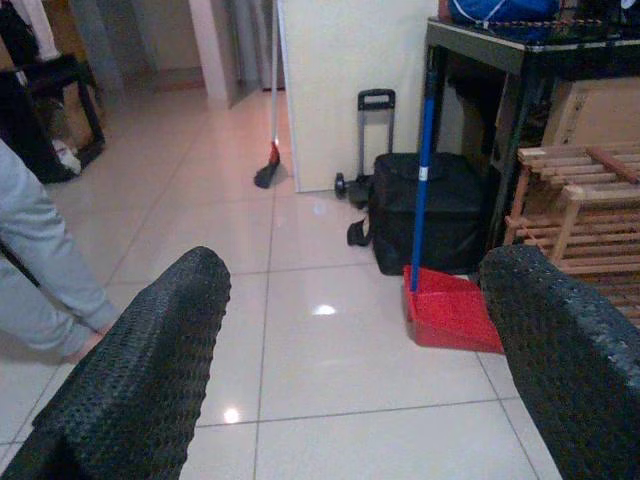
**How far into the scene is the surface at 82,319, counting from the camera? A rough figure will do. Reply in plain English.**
Maybe 1043 mm.

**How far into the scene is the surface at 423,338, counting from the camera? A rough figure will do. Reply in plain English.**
Maybe 1017 mm.

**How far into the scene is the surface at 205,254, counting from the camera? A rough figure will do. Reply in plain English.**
Maybe 92 mm.

